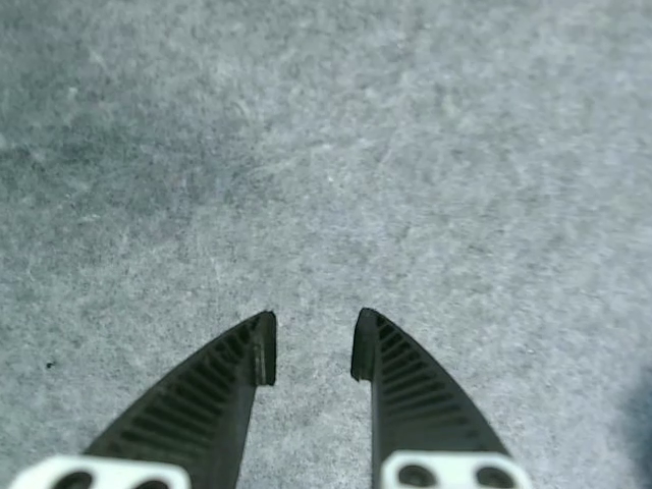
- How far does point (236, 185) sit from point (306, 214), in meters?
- 0.031 meters
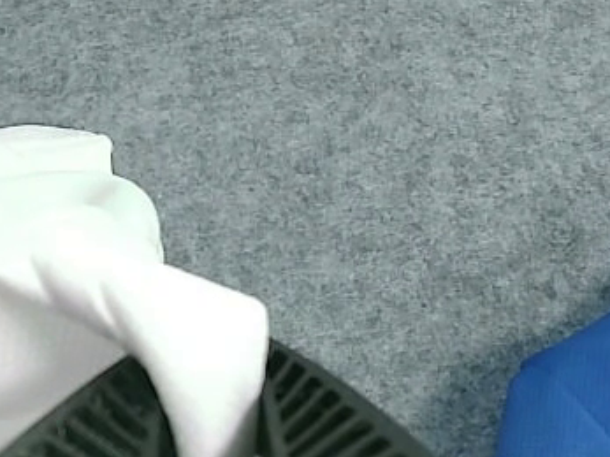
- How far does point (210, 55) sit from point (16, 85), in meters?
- 0.069 meters
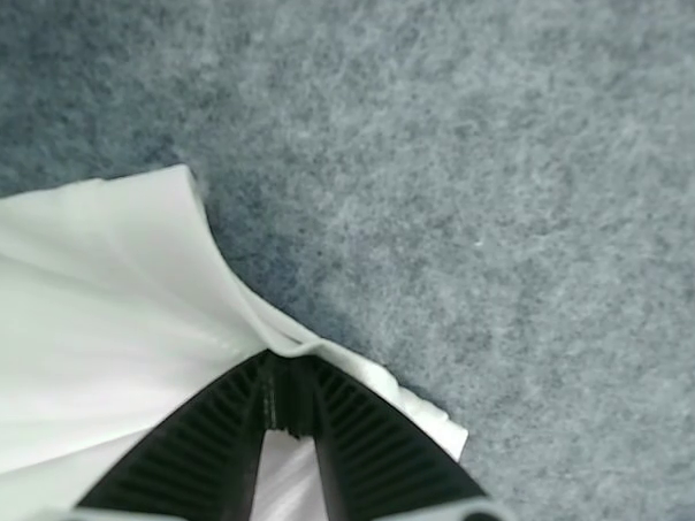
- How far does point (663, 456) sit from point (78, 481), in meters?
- 0.166 meters
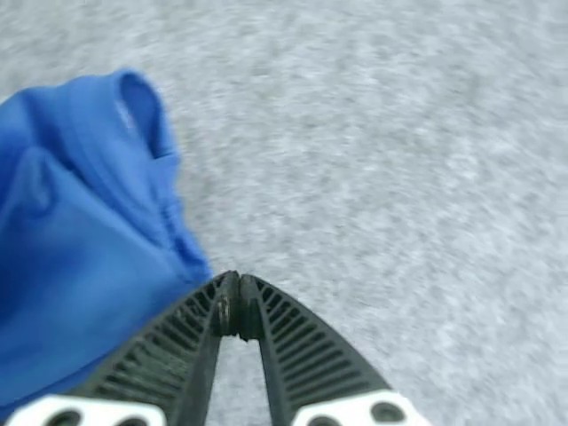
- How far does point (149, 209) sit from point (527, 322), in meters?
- 0.148 meters
